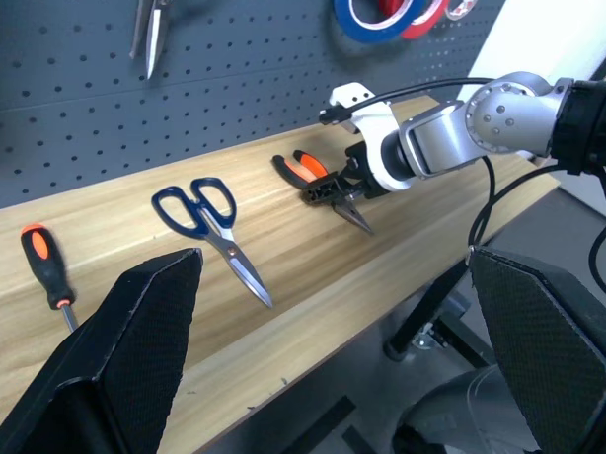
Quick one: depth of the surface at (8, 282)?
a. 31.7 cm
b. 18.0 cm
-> a
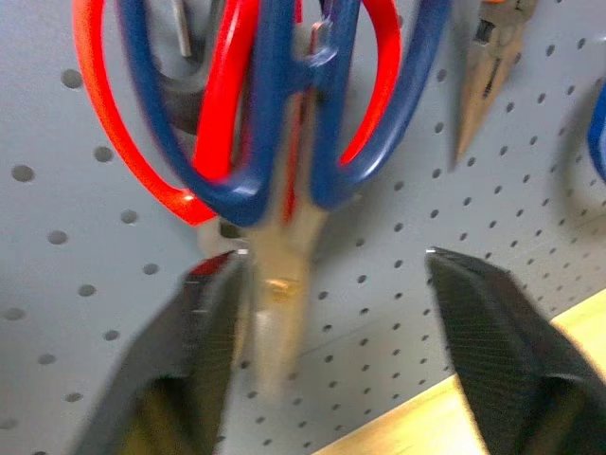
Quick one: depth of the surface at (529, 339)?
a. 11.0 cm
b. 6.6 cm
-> b
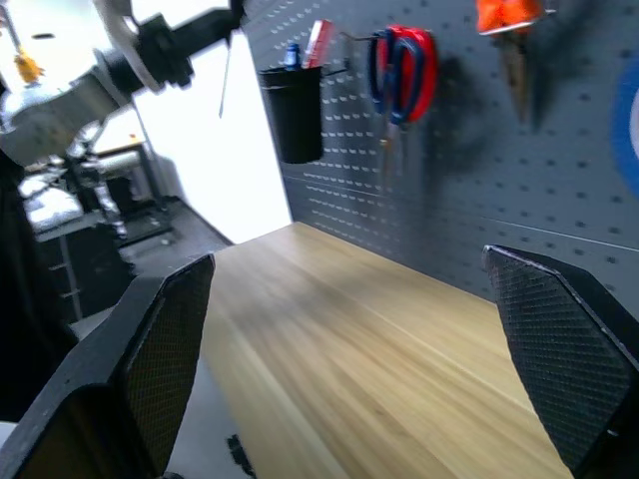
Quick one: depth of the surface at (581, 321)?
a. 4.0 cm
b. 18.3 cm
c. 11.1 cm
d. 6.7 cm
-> d
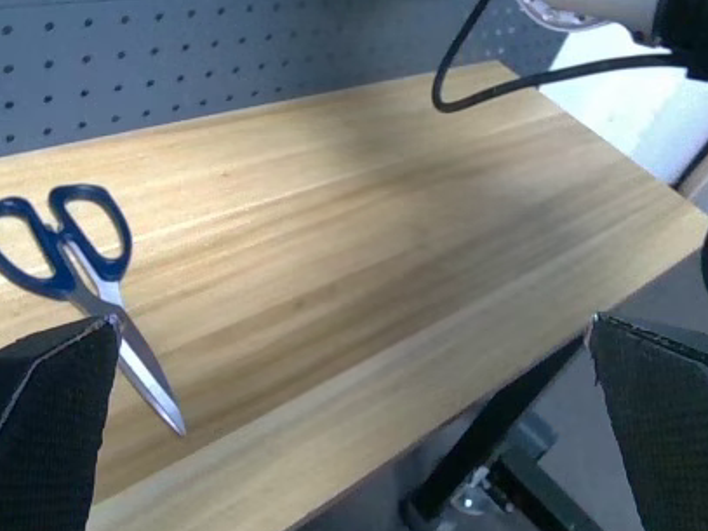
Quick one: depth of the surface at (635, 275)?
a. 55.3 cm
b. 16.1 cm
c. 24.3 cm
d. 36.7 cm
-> a
